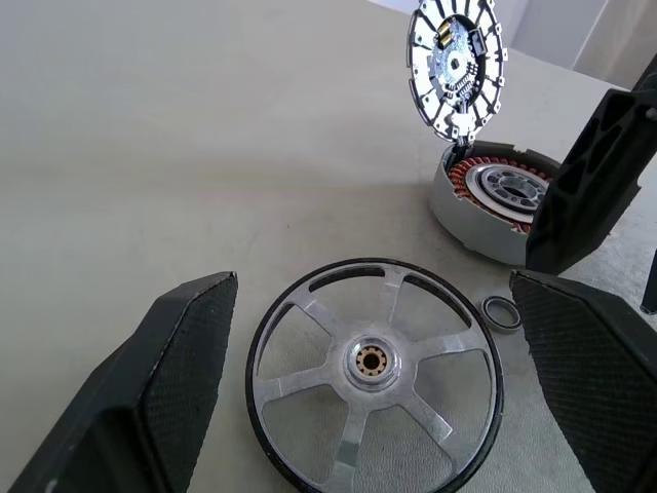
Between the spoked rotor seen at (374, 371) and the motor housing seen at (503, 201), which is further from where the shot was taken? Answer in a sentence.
The motor housing is the more distant one.

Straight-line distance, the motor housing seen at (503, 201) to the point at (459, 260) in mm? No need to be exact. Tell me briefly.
Somewhere around 37 millimeters.

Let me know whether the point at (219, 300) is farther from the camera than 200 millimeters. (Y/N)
N

